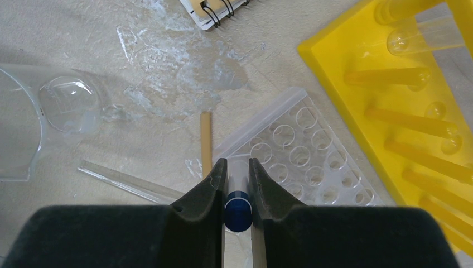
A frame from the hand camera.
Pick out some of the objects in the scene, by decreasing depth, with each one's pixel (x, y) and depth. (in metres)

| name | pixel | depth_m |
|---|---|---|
| wooden stick | [206, 129] | 0.187 |
| clear beaker | [44, 109] | 0.177 |
| yellow test tube rack | [375, 62] | 0.173 |
| clear test tube | [443, 32] | 0.128 |

